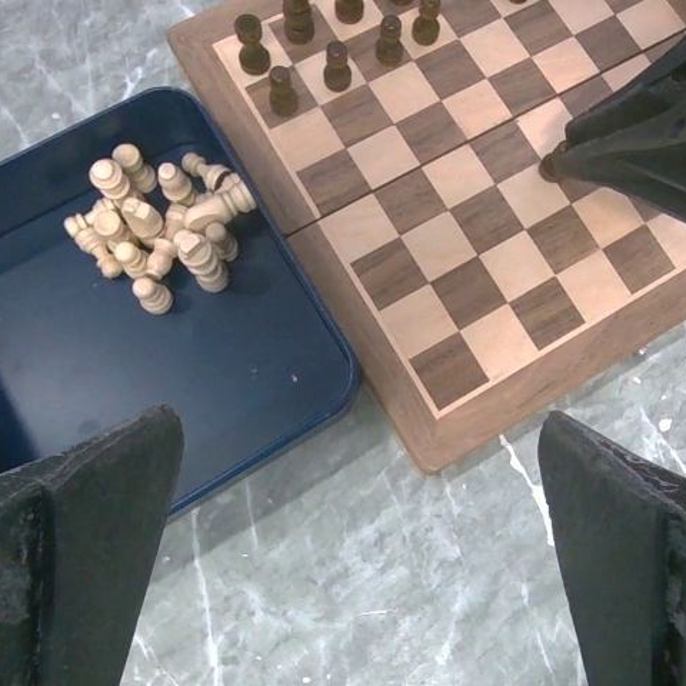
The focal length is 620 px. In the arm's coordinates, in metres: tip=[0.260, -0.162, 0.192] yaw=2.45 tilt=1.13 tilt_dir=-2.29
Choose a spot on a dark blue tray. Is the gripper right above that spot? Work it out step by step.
Dark blue tray: at (25, 353)
Spot straight below the gripper: (349, 461)
Offset right in the picture ≈ -0.176 m
Offset up in the picture ≈ 0.052 m
Picture right, in the arm's axes = (cos(yaw), sin(yaw)) = (cos(2.45), sin(2.45)) = (-0.770, 0.638)
Picture up, in the arm's axes = (-sin(yaw), cos(yaw)) = (-0.638, -0.770)
Move = offset right × picture right + offset up × picture up = -0.176 × (-0.770, 0.638) + 0.052 × (-0.638, -0.770) = (0.102, -0.152) m
Target = tip + move = (0.260, -0.162) + (0.102, -0.152) = (0.362, -0.314) m
Distance to move = √(0.102² + (-0.152)²) = 0.183 m
Lined up (within 0.02 m)? 0.183 ≥ 0.02, so no
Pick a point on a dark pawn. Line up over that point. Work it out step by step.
Dark pawn: at (285, 100)
Spot straight below the gripper: (349, 461)
Offset right in the picture ≈ -0.040 m
Offset up in the picture ≈ 0.186 m
Picture right, in the arm's axes = (cos(yaw), sin(yaw)) = (cos(2.45), sin(2.45)) = (-0.770, 0.638)
Picture up, in the arm's axes = (-sin(yaw), cos(yaw)) = (-0.638, -0.770)
Move = offset right × picture right + offset up × picture up = -0.040 × (-0.770, 0.638) + 0.186 × (-0.638, -0.770) = (-0.088, -0.169) m
Target = tip + move = (0.260, -0.162) + (-0.088, -0.169) = (0.172, -0.331) m
Distance to move = √((-0.088)² + (-0.169)²) = 0.191 m
Lined up before moving (within 0.02 m)? 0.191 ≥ 0.02, so no
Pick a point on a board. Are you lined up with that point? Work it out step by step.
Board: at (499, 277)
Spot straight below the gripper: (349, 461)
Offset right in the picture ≈ 0.077 m
Offset up in the picture ≈ 0.095 m
Picture right, in the arm's axes = (cos(yaw), sin(yaw)) = (cos(2.45), sin(2.45)) = (-0.770, 0.638)
Picture up, in the arm's axes = (-sin(yaw), cos(yaw)) = (-0.638, -0.770)
Move = offset right × picture right + offset up × picture up = 0.077 × (-0.770, 0.638) + 0.095 × (-0.638, -0.770) = (-0.120, -0.024) m
Target = tip + move = (0.260, -0.162) + (-0.120, -0.024) = (0.140, -0.186) m
Distance to move = √((-0.120)² + (-0.024)²) = 0.122 m
Lined up (within 0.02 m)? 0.122 ≥ 0.02, so no
